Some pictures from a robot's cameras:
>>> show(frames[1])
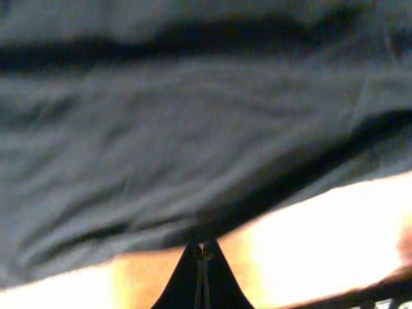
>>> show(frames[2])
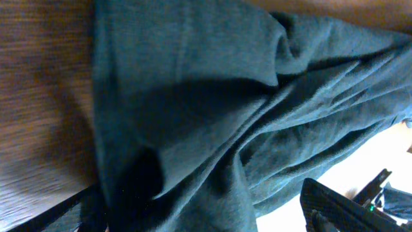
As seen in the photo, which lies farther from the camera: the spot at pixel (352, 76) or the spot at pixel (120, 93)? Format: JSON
{"value": "spot at pixel (352, 76)"}
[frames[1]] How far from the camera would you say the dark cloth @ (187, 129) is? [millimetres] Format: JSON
{"value_mm": 193}
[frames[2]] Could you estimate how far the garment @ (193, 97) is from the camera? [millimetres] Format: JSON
{"value_mm": 83}
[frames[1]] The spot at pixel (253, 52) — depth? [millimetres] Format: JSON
{"value_mm": 168}
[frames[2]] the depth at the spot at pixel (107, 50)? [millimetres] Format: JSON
{"value_mm": 63}
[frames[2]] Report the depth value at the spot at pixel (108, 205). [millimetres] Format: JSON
{"value_mm": 88}
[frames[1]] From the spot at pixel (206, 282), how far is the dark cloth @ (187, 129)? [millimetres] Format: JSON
{"value_mm": 137}
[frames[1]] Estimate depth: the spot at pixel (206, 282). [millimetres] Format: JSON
{"value_mm": 66}
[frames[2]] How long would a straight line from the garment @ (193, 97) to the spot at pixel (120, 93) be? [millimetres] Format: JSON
{"value_mm": 26}
